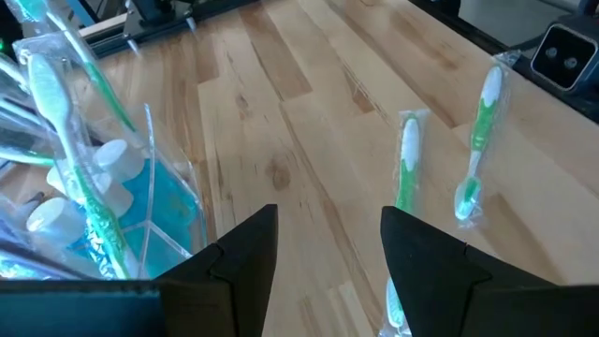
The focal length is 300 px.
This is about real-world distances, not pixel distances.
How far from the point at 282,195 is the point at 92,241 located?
0.141 metres

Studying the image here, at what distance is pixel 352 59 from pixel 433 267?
333mm

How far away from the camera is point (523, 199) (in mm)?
214

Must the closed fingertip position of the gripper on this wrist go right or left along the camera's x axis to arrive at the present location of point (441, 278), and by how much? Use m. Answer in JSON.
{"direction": "right", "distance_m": 0.022}

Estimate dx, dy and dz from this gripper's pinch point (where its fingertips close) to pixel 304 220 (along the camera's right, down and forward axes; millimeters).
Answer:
(-8, 20, 134)

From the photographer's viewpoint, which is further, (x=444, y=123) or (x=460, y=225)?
(x=444, y=123)

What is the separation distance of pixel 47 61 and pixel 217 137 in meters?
0.189

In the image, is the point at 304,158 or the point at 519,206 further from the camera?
the point at 304,158

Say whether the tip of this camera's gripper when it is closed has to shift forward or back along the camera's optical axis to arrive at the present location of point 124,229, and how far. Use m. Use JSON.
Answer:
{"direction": "forward", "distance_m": 0.061}

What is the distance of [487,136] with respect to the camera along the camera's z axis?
0.825 ft

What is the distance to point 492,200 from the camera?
0.718 ft

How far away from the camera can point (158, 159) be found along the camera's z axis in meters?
0.219

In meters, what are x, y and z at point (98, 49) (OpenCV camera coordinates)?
(-0.350, -0.211, 0.518)

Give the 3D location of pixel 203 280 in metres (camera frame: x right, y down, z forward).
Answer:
(-0.019, 0.021, 0.058)

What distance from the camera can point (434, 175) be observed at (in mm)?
243

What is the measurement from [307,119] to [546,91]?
0.218 metres

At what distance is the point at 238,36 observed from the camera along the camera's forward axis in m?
0.465

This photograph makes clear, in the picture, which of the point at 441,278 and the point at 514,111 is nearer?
the point at 441,278

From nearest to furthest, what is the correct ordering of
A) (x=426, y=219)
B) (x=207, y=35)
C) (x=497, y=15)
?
(x=426, y=219)
(x=207, y=35)
(x=497, y=15)

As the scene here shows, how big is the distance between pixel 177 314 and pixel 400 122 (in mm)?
279

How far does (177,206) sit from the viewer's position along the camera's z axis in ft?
0.757

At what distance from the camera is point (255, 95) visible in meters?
0.363

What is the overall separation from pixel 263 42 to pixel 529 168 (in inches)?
14.15

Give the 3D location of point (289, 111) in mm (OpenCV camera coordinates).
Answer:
(-13, -64, 329)

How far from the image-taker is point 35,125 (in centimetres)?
20.1

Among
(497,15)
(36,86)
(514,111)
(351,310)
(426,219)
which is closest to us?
(36,86)

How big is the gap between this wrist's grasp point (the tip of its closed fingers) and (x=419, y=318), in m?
0.042
